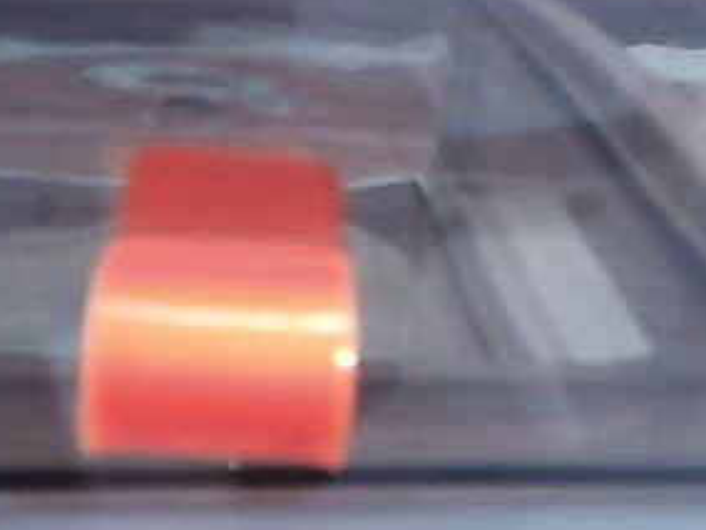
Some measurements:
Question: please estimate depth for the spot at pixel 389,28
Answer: about 72 millimetres

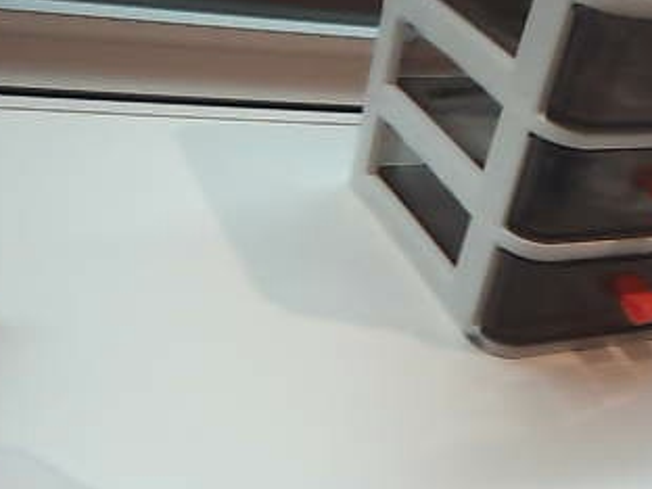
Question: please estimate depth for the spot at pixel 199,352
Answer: about 373 millimetres

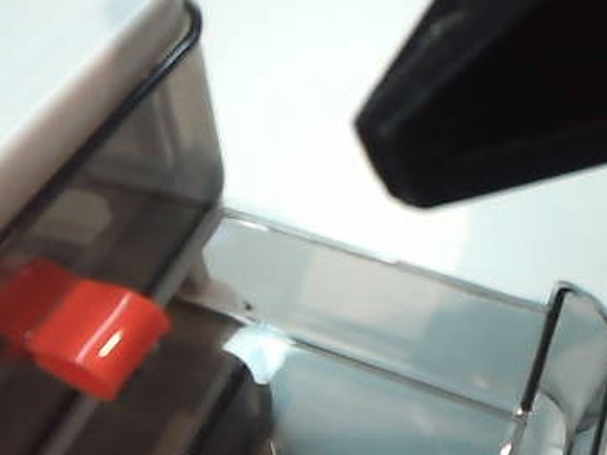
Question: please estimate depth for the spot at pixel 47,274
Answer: about 126 millimetres

